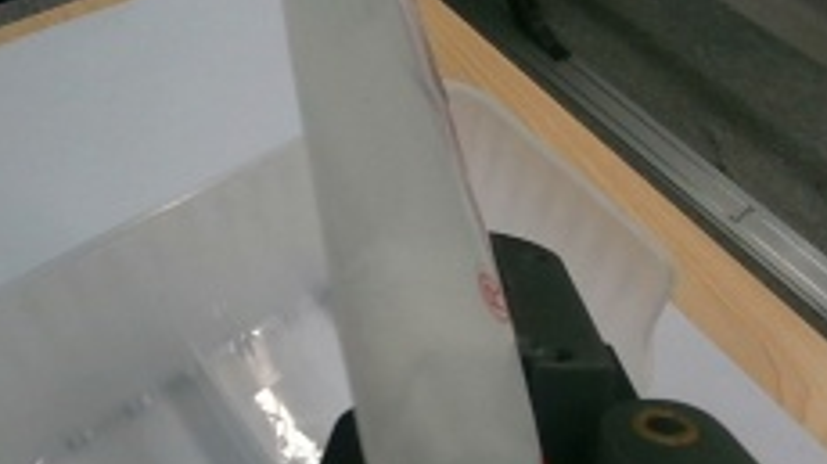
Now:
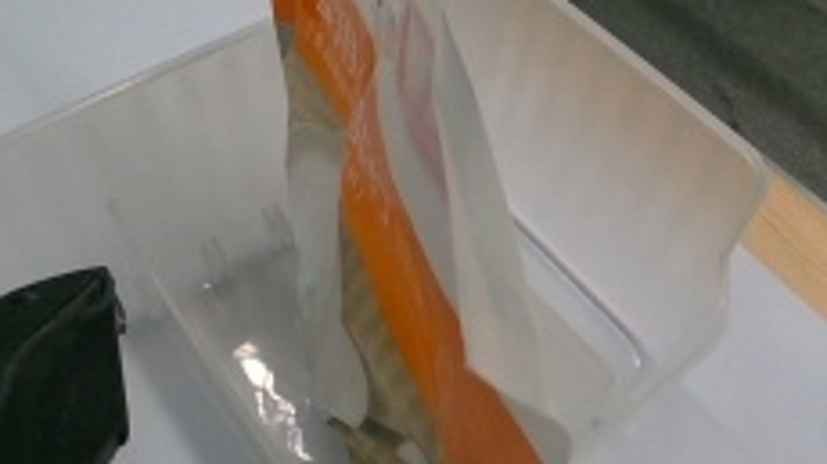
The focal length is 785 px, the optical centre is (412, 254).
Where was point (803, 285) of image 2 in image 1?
[734, 346]
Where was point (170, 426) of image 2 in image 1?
out of view
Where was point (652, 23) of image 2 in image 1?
[643, 68]
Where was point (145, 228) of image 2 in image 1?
[184, 308]
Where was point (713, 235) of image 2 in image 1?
[639, 315]
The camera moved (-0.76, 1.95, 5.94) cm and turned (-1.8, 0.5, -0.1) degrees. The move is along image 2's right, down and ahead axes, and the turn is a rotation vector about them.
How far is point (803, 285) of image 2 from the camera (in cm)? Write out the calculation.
Match in image 1: (734, 346)
Lens distortion: small
With the camera's turn undone = (734, 346) rotated by (1.8, -0.5, 0.1) degrees = (725, 321)
Shift in x = 725 - 803 = -78 px
Pixels from centre = 725 - 412 = 313 px
Depth = (focal length * move right - pixels from centre * move ahead) / shift = (785 * (-0.76) - 313 * 5.94) / (-78) = (-596.6 - 1859.22) / (-78) = -2455.82 / (-78) = 31.5 cm
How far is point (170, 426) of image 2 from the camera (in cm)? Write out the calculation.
Match in image 1: out of view, so can't triangulate
Depth by eye ~ 25.2 cm
